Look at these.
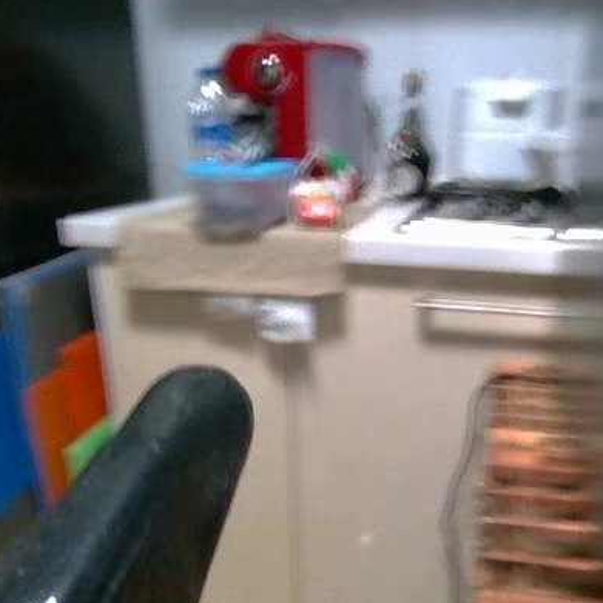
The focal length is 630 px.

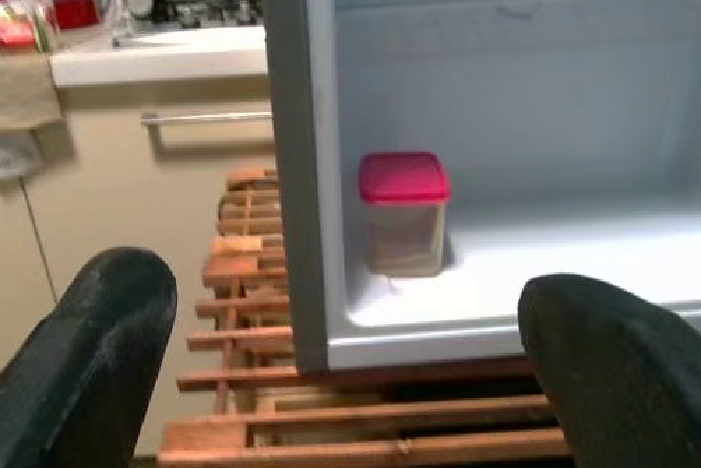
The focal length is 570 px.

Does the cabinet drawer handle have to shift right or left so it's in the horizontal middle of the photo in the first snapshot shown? Left.
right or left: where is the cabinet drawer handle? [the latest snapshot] Left.
